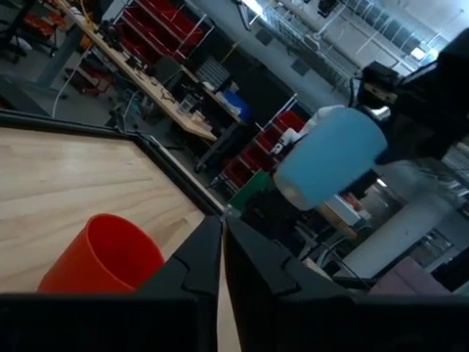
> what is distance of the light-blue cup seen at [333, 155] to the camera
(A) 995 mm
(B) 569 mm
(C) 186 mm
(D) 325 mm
D
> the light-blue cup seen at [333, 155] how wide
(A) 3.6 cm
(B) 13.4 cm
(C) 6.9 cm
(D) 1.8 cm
C
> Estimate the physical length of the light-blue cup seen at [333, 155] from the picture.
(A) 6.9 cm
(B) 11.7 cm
B
